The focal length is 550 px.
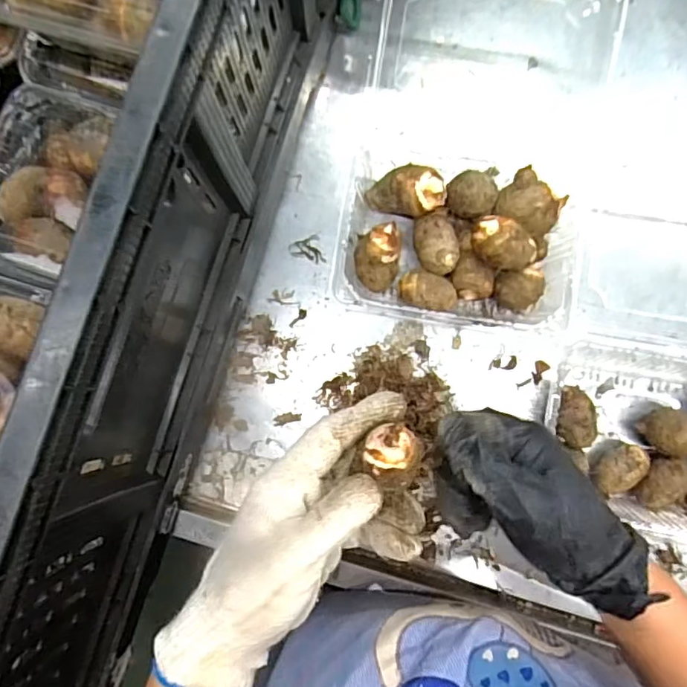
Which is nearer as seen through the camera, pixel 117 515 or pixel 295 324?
pixel 117 515

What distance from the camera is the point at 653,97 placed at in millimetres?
455

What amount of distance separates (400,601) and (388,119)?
1.211 feet

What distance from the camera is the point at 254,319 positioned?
1.438ft

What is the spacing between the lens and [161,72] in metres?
0.21

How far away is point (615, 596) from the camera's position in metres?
0.27

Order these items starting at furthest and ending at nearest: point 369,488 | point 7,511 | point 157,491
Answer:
point 157,491 → point 369,488 → point 7,511

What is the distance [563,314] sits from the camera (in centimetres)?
38.7

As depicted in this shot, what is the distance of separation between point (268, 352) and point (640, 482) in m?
0.30

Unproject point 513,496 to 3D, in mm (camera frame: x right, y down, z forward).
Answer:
(81, 73, 260)

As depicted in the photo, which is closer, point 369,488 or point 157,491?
point 369,488

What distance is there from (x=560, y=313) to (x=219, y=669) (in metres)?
0.30

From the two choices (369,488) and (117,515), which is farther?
(117,515)

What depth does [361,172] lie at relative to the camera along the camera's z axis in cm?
43.7

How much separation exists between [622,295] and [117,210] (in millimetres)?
387

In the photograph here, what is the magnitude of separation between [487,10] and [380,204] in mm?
196

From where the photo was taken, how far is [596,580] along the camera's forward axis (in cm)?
27.0

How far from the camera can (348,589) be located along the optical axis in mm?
403

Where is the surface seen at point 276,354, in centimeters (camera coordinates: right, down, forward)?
(-5.4, 0.9, 43.9)

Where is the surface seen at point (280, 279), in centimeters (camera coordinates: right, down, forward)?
(-5.1, -5.1, 44.1)

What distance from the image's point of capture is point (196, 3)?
209 mm

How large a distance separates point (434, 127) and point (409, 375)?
203mm

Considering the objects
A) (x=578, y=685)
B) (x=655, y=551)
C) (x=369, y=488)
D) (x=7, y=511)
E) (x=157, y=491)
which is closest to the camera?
(x=7, y=511)
